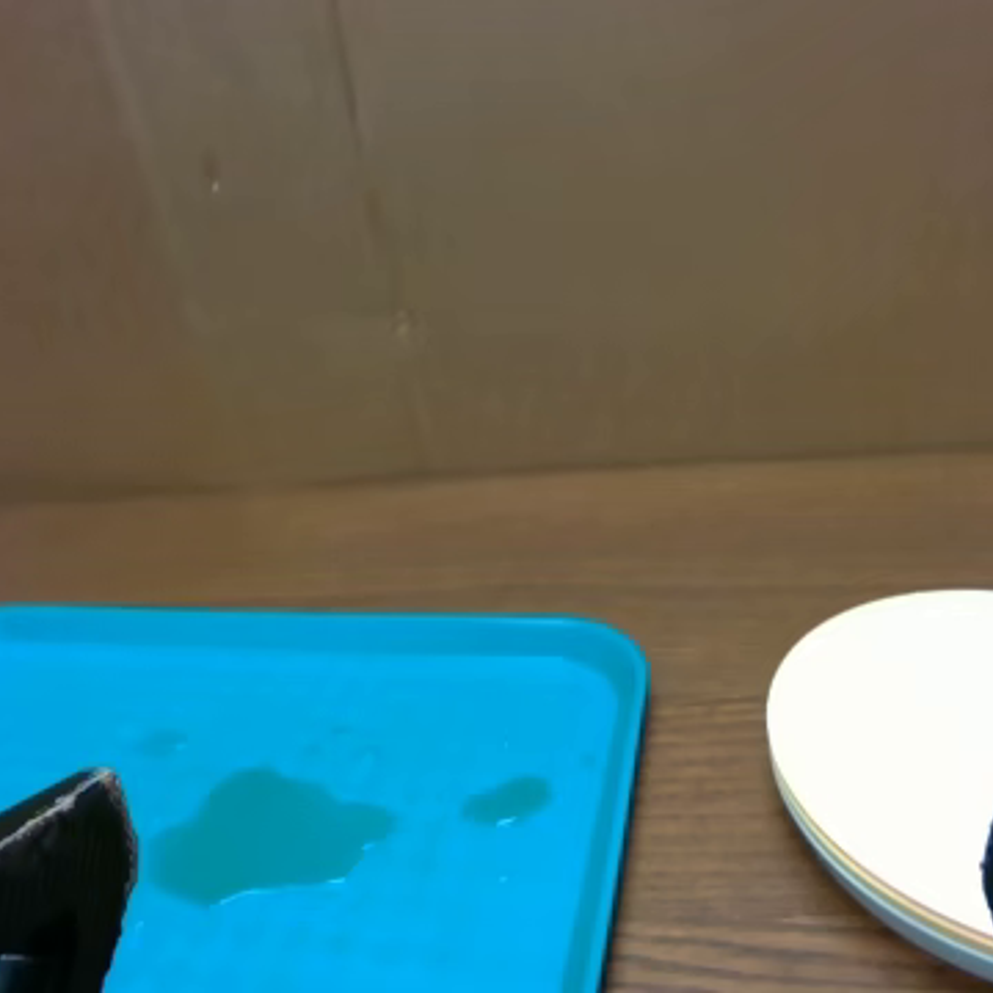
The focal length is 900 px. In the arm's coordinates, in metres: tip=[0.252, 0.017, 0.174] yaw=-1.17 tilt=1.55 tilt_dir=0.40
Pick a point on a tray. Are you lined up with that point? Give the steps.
Tray: at (15, 721)
Going straight down, the gripper lands: below the image
Offset right in the image ≈ -0.287 m
Offset up in the image ≈ 0.270 m
Image right, in the arm's axes = (cos(yaw), sin(yaw)) = (cos(-1.17), sin(-1.17)) = (0.390, -0.921)
Image up, in the arm's axes = (-sin(yaw), cos(yaw)) = (0.921, 0.390)
Move = offset right · image right + offset up · image up = -0.287 · (0.390, -0.921) + 0.270 · (0.921, 0.390) = (0.137, 0.370) m
Target = tip + move = (0.252, 0.017) + (0.137, 0.370) = (0.389, 0.387) m
Length of the move = √(0.137² + 0.370²) = 0.395 m
Lined up (within 0.02 m)? 0.395 ≥ 0.02, so no
